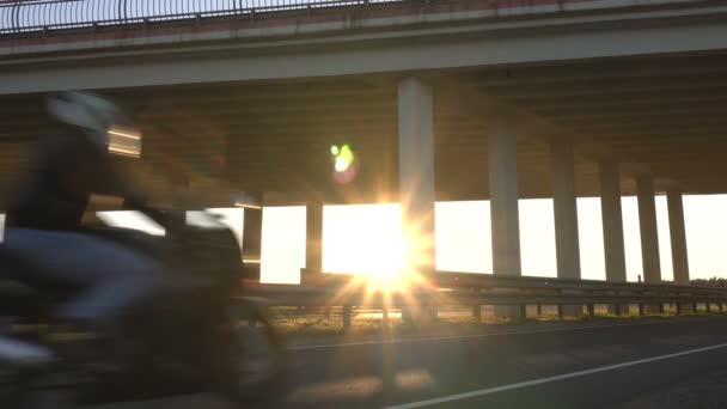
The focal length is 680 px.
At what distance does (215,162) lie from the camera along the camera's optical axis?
13.1ft

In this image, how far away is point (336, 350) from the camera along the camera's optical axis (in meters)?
8.32

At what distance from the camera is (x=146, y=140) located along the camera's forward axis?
2675 cm

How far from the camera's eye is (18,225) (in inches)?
135

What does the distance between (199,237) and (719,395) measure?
14.2 feet

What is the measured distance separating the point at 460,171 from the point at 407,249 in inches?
672

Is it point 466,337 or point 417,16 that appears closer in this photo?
point 466,337

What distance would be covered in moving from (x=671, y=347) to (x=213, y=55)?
1310cm

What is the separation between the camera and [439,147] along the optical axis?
28125mm

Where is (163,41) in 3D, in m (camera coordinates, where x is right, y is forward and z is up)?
(-5.23, 17.64, 4.26)

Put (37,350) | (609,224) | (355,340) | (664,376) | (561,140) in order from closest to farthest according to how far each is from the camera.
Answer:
(37,350) → (664,376) → (355,340) → (561,140) → (609,224)

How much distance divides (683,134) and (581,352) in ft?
68.5

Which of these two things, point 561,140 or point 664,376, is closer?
point 664,376

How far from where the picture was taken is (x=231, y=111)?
22.0m

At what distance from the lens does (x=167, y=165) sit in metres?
4.09

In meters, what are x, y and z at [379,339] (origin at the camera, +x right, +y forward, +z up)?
(0.25, 10.45, -2.08)

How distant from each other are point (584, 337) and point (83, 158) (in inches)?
367

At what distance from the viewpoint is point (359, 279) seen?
11812 millimetres

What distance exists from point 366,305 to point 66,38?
12117mm

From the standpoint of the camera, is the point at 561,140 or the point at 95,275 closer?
the point at 95,275

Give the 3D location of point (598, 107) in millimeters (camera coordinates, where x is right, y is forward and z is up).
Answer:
(7732, 22234, 3207)

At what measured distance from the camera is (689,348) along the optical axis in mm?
9492

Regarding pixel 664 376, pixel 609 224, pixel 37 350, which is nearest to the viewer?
pixel 37 350
